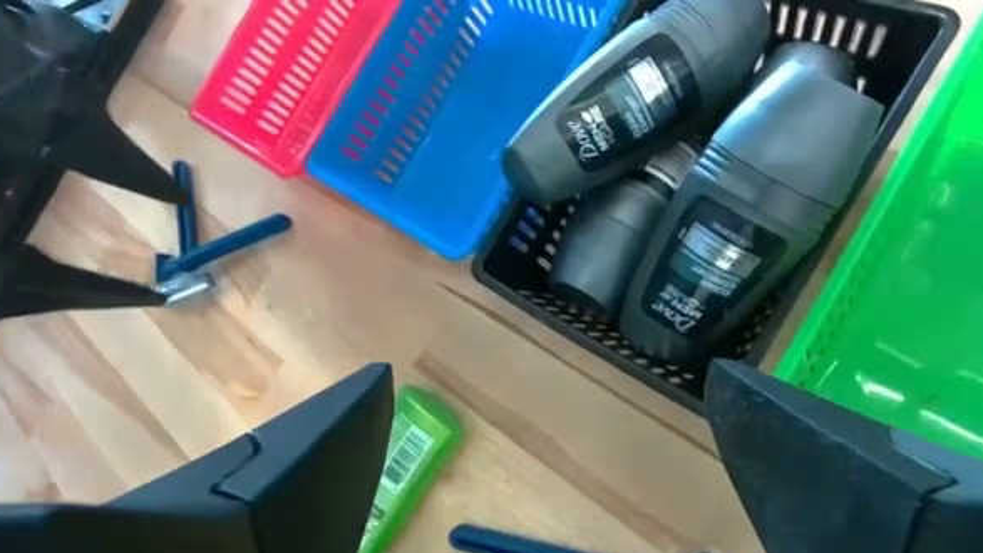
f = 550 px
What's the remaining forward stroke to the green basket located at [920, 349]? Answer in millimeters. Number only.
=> 87
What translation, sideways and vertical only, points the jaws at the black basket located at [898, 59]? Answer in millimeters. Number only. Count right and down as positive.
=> 126, -68
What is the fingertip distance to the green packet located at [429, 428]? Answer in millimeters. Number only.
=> 152
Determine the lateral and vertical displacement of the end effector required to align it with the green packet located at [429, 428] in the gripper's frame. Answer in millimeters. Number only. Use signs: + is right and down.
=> -48, 86
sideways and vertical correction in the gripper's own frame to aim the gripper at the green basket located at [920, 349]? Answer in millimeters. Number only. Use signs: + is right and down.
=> 142, 32
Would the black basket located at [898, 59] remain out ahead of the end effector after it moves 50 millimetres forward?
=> yes
